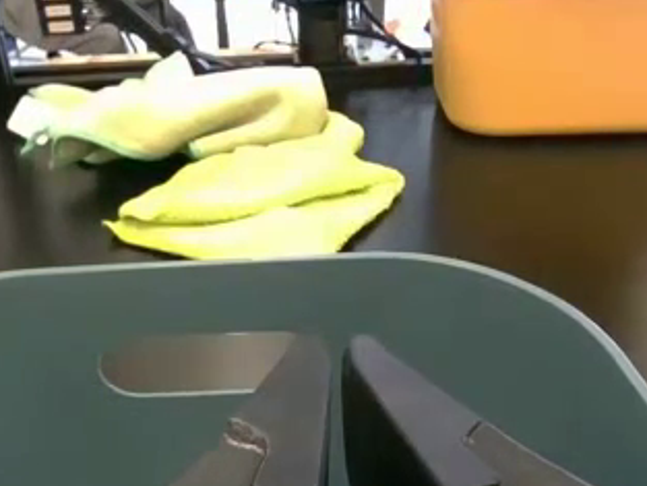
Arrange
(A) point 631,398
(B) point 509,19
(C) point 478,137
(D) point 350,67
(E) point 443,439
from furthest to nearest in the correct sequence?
1. (D) point 350,67
2. (C) point 478,137
3. (B) point 509,19
4. (A) point 631,398
5. (E) point 443,439

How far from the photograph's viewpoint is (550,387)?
0.575ft

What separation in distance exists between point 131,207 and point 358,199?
155 millimetres

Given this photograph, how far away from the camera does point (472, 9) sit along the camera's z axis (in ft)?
1.681

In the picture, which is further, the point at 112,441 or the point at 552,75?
the point at 552,75

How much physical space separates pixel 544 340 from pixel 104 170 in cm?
44.7

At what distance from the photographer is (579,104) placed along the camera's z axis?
55.1cm

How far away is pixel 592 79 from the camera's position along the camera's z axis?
21.10 inches

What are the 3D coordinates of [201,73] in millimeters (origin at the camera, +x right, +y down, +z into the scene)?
(-134, -185, 731)

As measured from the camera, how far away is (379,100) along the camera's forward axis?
683mm

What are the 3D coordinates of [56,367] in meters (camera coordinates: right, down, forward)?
(-0.077, 0.036, 0.188)

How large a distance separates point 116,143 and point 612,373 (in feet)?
1.383

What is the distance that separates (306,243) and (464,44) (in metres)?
0.229

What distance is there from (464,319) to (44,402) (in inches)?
4.90

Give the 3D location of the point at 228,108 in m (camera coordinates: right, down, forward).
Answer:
(-0.073, -0.102, 0.511)

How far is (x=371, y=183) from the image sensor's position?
483mm

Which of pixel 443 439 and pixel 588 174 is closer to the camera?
pixel 443 439

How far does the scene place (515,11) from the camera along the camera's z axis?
1.658 feet

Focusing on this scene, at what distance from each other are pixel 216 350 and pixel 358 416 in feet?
0.824

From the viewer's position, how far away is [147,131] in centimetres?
49.7

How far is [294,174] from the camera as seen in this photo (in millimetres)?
473

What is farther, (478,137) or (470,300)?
(478,137)

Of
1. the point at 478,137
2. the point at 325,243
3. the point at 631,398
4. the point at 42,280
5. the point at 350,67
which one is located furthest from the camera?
the point at 350,67
